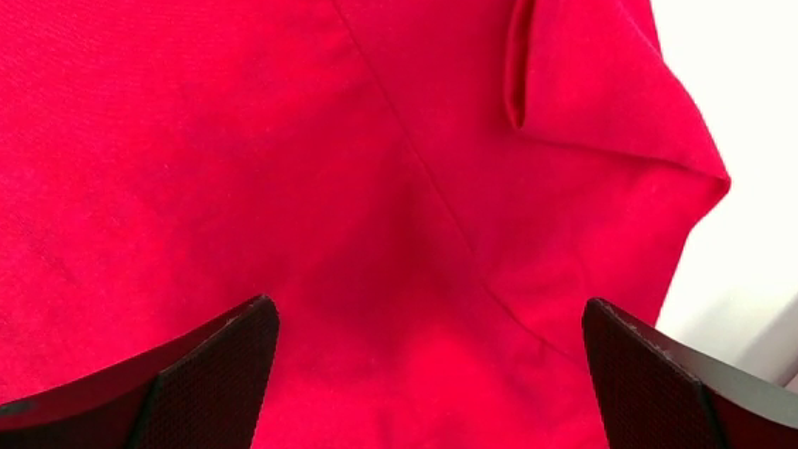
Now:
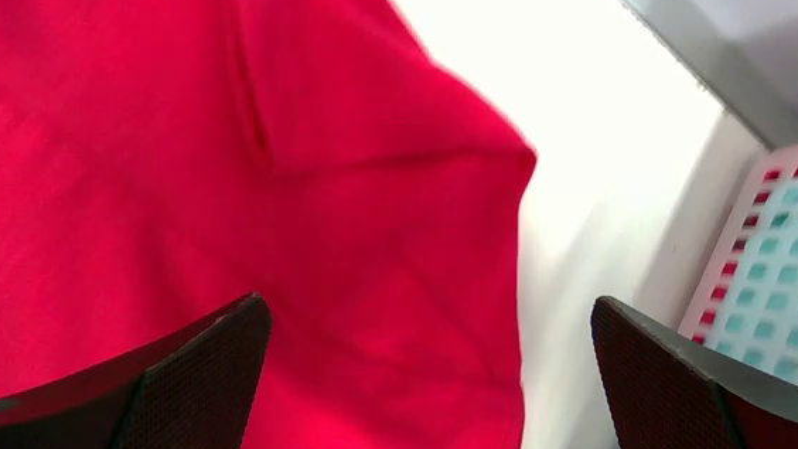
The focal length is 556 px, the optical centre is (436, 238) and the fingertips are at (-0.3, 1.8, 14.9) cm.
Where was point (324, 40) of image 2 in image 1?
[591, 24]
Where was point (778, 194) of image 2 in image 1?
out of view
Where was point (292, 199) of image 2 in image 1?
[517, 158]
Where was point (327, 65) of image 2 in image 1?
[585, 48]
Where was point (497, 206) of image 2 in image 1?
[675, 221]
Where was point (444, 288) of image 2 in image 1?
[603, 281]
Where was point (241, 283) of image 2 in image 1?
[447, 220]
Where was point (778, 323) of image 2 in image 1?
out of view
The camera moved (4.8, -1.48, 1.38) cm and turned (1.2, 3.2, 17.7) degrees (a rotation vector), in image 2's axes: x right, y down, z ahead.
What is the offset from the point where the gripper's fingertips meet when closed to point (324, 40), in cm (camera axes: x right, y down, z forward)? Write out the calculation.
Match in image 1: (591, 24)
Lens distortion: small
Without the rotation = (591, 24) rotated by (-1.2, -3.2, -17.7) degrees = (489, 8)
Parallax in x = 489 - 324 = 165 px
Pixels from centre = 489 - 436 = 53 px
Depth = (focal length · move right - pixels from centre · move ahead) / parallax = (556 · 4.8 - 53 · 1.38) / 165 = (2668.8 - 73.14) / 165 = 2595.66 / 165 = 15.7 cm
Right of the camera = (x - centre x) · depth / focal length = (324 - 436) · 15.7 / 556 = -3.2 cm
Down from the camera = (y - centre y) · depth / focal length = (40 - 238) · 15.7 / 556 = -5.6 cm
From the fingertips = (right, down, depth) - fingertips = (-3.2, -5.6, 15.7) - (-0.3, 1.8, 14.9) = (-2.9, -7.4, 0.8) cm
Between the fingers? no
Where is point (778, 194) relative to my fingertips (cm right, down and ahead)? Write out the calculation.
Match in image 1: out of view, so can't triangulate
Depth by eye ≈ 20.7 cm
Right of the camera ≈ 12.9 cm
Down from the camera ≈ -1.7 cm
From the fingertips = (right, down, depth) - fingertips = (12.9, -1.7, 20.7) - (-0.3, 1.8, 14.9) = (13.2, -3.5, 5.8) cm
Between the fingers? no
